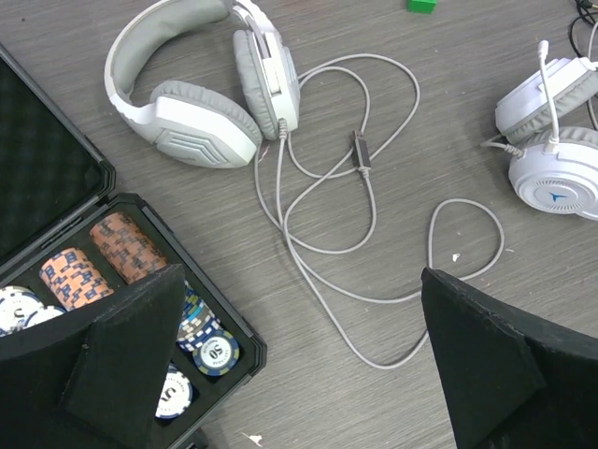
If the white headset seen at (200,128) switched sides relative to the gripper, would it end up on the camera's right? Yes.
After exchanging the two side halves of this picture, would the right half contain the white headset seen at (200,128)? Yes.
